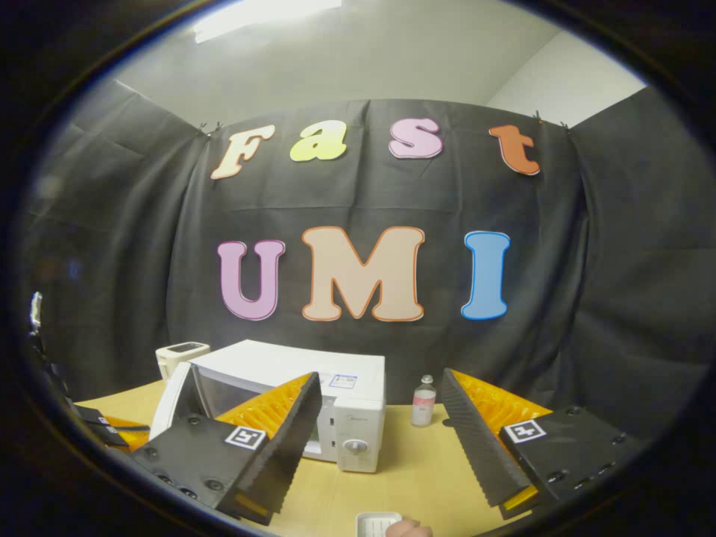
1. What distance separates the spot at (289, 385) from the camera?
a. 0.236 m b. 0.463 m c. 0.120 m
c. 0.120 m
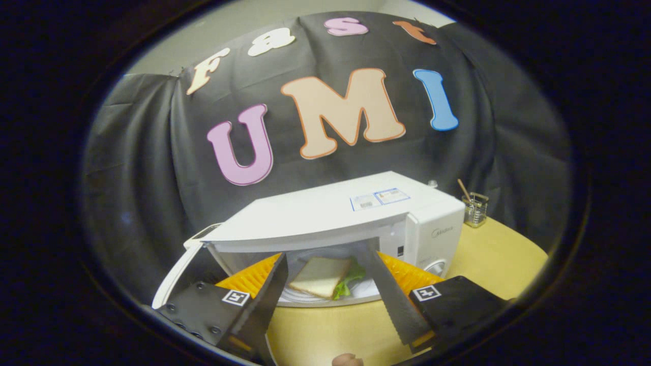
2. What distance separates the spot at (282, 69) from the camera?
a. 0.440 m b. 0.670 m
a. 0.440 m
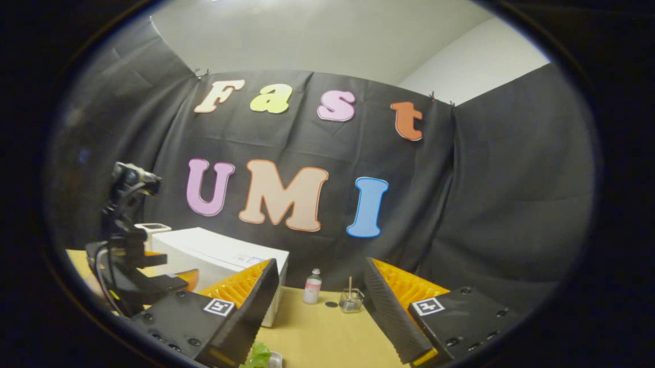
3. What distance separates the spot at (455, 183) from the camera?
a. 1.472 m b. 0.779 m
b. 0.779 m
